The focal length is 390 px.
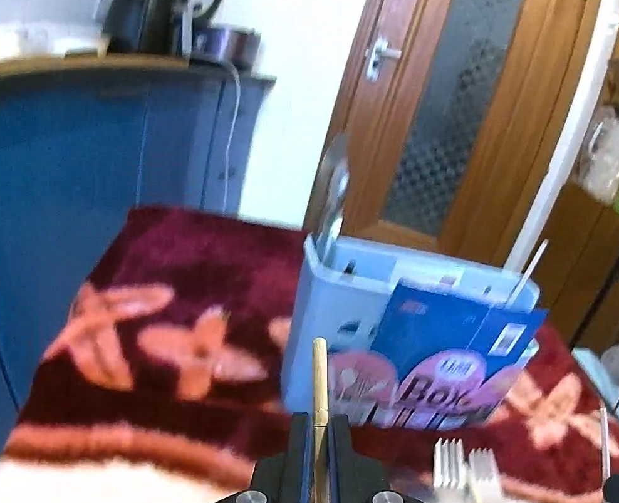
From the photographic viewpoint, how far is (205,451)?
20.4 centimetres

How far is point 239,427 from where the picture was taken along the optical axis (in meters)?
0.225

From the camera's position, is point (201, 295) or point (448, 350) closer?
point (448, 350)

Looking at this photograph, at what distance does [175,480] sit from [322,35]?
152.1 centimetres

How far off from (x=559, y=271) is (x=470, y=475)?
3.618 ft

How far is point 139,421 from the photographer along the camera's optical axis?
0.209 metres

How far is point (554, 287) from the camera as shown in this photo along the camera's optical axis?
42.33 inches

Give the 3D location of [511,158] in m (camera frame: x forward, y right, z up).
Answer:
(1.343, 0.775, 0.397)

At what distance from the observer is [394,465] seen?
222 millimetres

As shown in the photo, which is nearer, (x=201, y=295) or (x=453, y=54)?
(x=201, y=295)

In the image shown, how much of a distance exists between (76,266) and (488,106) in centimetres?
142.0

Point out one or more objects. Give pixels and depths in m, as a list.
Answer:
- pale blue utensil box (332, 295): 0.216 m
- wooden chopstick (319, 371): 0.125 m
- wooden door (457, 82): 1.289 m

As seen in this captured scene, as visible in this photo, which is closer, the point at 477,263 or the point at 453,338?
the point at 453,338

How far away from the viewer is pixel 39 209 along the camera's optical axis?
0.550 meters

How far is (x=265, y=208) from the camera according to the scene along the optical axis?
1.660m

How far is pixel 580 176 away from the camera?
1099mm

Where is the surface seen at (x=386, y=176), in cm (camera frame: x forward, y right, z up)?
(148.0, 29.7, 30.0)

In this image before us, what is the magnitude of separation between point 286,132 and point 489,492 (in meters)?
1.478
